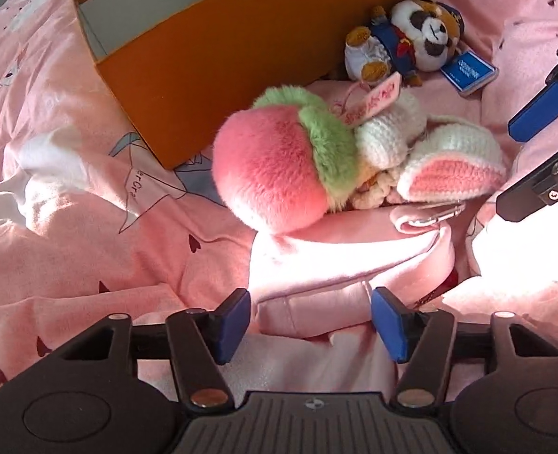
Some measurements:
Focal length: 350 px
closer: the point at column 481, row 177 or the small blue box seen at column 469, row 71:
point at column 481, row 177
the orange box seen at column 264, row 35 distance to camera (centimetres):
22.7
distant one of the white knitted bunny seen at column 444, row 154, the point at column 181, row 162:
point at column 181, row 162
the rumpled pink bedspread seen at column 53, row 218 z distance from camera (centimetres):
22.5
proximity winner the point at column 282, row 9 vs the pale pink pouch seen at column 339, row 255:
pale pink pouch seen at column 339, row 255
